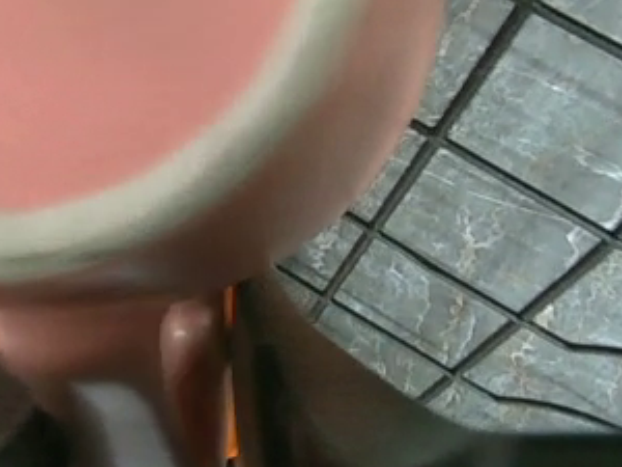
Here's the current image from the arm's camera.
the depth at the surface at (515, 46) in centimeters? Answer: 16.5 cm
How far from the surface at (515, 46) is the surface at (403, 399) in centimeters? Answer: 10.0 cm
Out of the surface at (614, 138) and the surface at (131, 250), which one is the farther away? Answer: The surface at (614, 138)
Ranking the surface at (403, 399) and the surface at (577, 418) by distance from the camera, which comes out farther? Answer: The surface at (577, 418)
